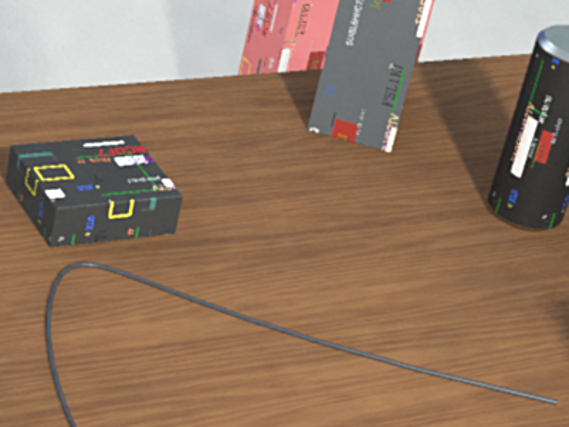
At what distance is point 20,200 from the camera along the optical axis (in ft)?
4.069

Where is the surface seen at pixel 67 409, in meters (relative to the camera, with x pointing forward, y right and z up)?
(1.074, -0.117, -0.105)

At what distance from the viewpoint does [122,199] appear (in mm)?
1217

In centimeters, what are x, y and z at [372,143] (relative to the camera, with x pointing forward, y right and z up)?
(139.7, 6.2, 4.9)

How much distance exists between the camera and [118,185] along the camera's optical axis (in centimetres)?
123.0

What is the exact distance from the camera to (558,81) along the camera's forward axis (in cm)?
128.4

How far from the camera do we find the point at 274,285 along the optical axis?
1224 millimetres

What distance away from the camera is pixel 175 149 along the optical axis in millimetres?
1340

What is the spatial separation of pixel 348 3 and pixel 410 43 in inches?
1.98

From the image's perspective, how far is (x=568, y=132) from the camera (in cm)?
130.1

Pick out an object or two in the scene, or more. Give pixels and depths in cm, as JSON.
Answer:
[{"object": "can", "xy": [551, 126], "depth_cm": 130.0}]

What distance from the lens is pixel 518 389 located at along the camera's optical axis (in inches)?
46.63
